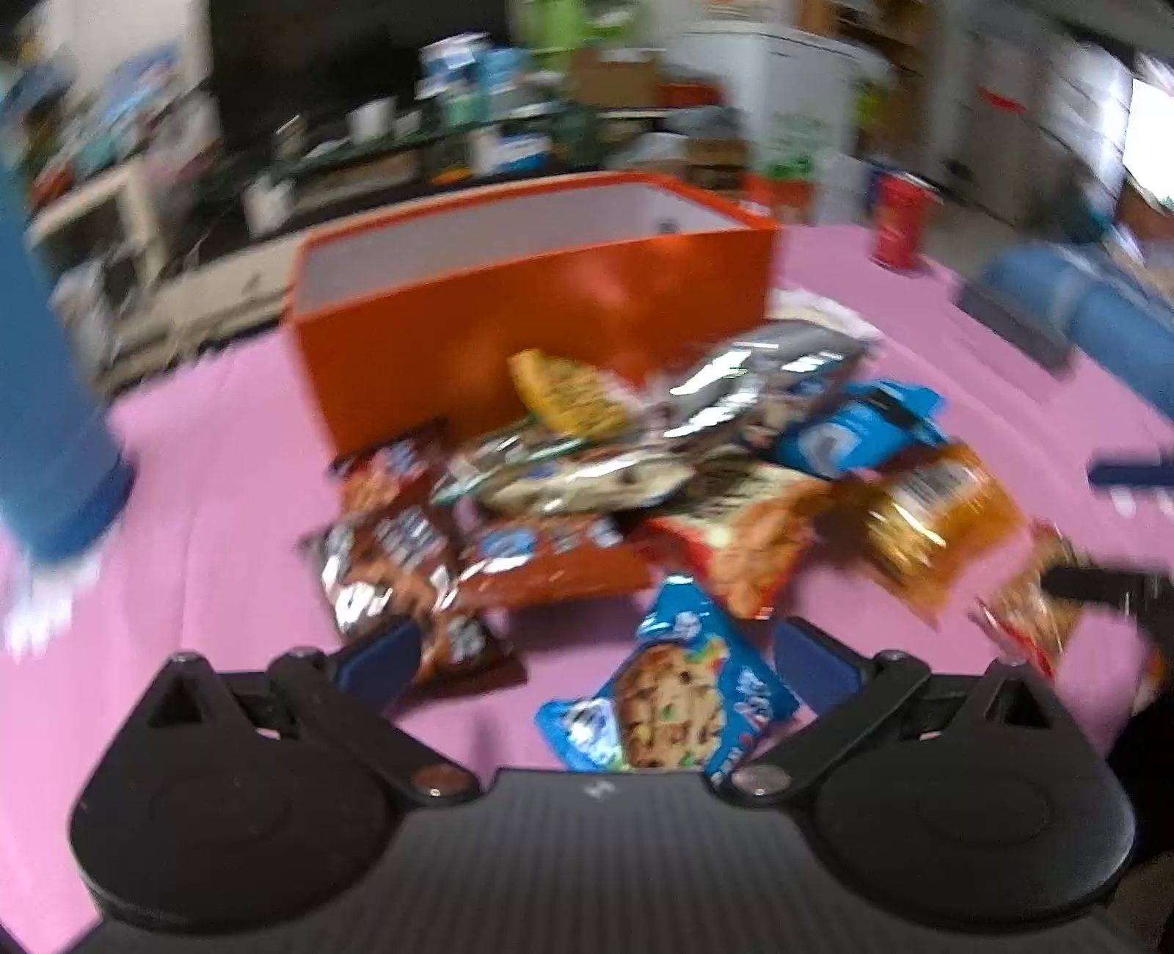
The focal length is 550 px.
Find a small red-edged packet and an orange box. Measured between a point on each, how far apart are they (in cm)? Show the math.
Small red-edged packet: at (523, 561), depth ~ 19.3 cm
Orange box: at (409, 310), depth ~ 23.4 cm
Offset in the image plane ~ 12.5 cm
Depth offset = 23.4 - 19.3 = 4.1 cm
Total distance = sqrt(offset in the image plane**2 + depth offset**2) = sqrt(12.5**2 + 4.1**2) = 13.2 cm
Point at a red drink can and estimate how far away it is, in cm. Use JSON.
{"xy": [902, 207], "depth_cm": 49.2}
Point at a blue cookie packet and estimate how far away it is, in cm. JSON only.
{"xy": [882, 419], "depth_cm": 20.8}
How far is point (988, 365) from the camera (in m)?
0.393
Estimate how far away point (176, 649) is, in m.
0.202
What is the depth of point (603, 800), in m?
0.057
